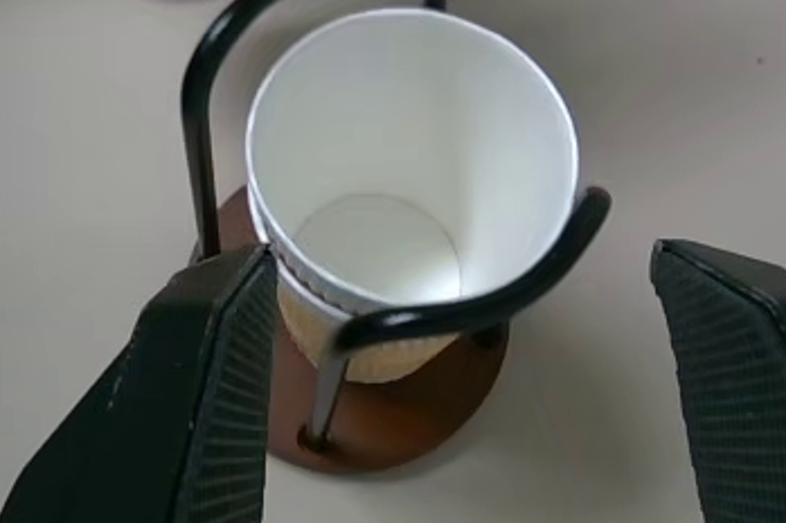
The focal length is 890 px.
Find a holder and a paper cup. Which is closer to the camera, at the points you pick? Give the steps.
Holder: at (480, 318), depth: about 17.5 cm
Paper cup: at (411, 143), depth: about 26.2 cm
Comparison: 17.5 < 26.2
Closer: holder
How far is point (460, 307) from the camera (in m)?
0.17
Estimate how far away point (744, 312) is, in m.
0.08
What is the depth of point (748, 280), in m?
0.09
